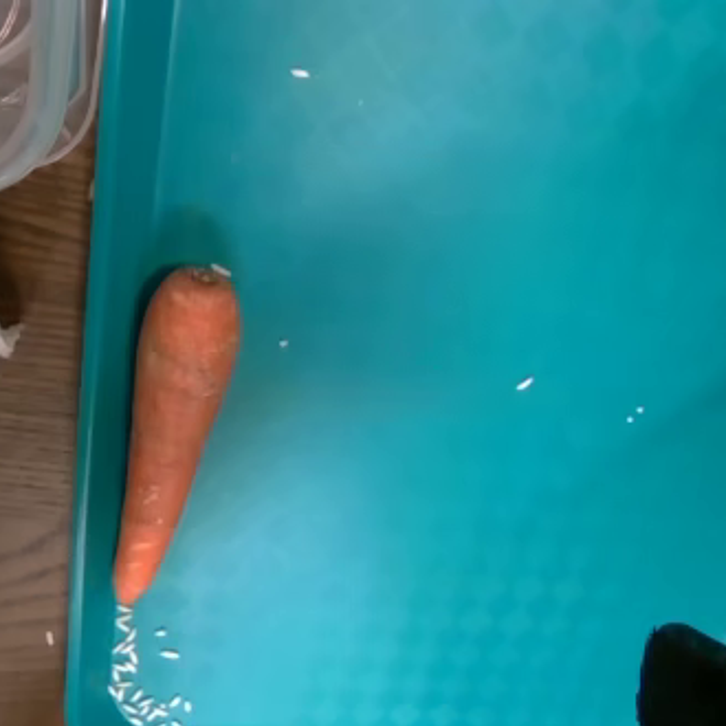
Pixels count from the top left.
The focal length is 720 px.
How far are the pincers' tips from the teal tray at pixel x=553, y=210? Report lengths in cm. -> 18.5 centimetres
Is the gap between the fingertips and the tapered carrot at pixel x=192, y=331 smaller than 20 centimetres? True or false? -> true
